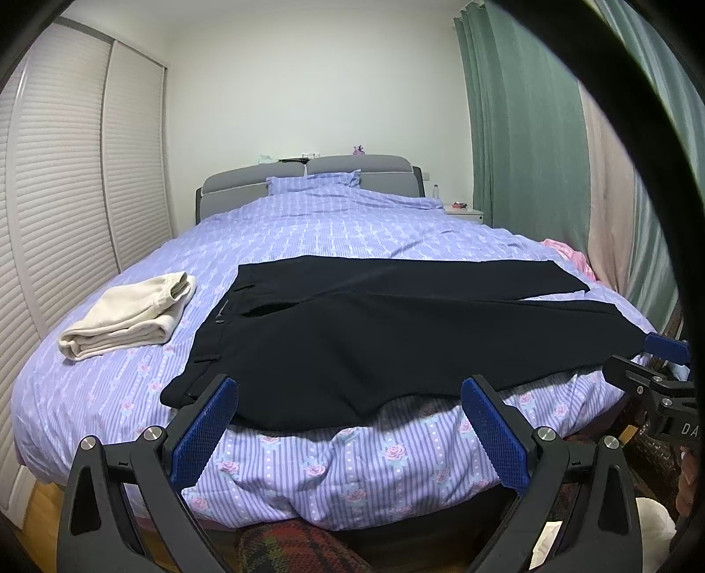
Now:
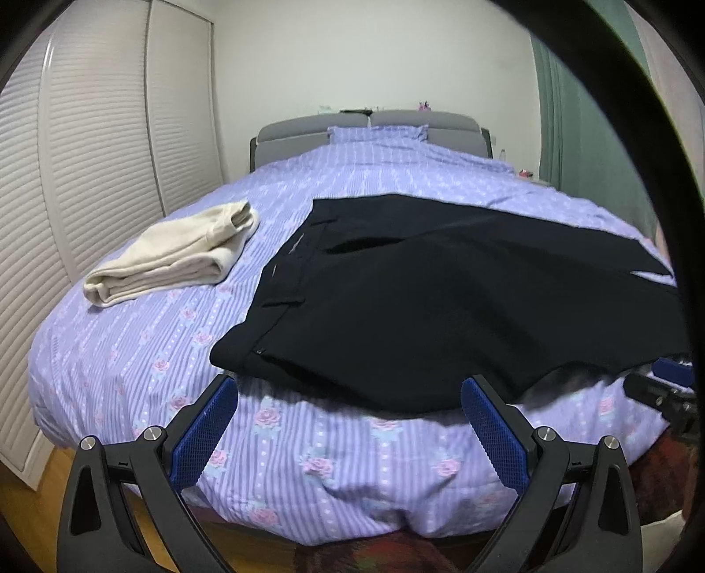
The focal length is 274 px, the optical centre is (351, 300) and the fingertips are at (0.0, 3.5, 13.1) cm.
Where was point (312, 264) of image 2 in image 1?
[230, 327]
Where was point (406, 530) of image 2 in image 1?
[300, 518]
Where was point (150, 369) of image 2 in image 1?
[120, 409]
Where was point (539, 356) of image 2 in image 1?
[379, 390]
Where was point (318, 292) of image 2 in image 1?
[231, 351]
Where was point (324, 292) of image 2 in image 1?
[235, 351]
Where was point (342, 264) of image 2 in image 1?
[251, 326]
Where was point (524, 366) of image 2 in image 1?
[369, 399]
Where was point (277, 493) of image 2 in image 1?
[205, 485]
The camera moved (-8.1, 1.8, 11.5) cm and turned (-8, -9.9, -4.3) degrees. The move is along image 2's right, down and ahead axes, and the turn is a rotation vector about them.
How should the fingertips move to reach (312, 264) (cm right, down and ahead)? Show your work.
In image 1: (230, 327)
Lens distortion: too large to triangulate
Depth by eye: about 35.9 cm
Right of the camera: about -5.2 cm
Down from the camera: about -4.9 cm
From the fingertips = (right, down, depth) - fingertips = (-5.2, -4.9, 35.9) - (0.0, 3.5, 13.1) = (-5.2, -8.4, 22.8) cm
Between the fingers? no
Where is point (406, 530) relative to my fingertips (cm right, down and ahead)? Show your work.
In image 1: (300, 518)
Lens distortion: large, but it mostly cancels out here
Corrected for the turn = (300, 518) rotated by (8, 9.9, 4.3) degrees = (337, 456)
Shift in y = 456 - 530 = -74 px
Pixels from centre = 456 - 300 = 156 px
Depth = (focal length * move down - pixels from centre * move ahead) / shift = (274 * 1.8 - 156 * 11.5) / (-74) = (493.2 - 1794) / (-74) = -1300.8 / (-74) = 17.6 cm
Right of the camera: about 5.0 cm
Down from the camera: about 20.6 cm
From the fingertips = (right, down, depth) - fingertips = (5.0, 20.6, 17.6) - (0.0, 3.5, 13.1) = (5.0, 17.1, 4.5) cm
Between the fingers? no
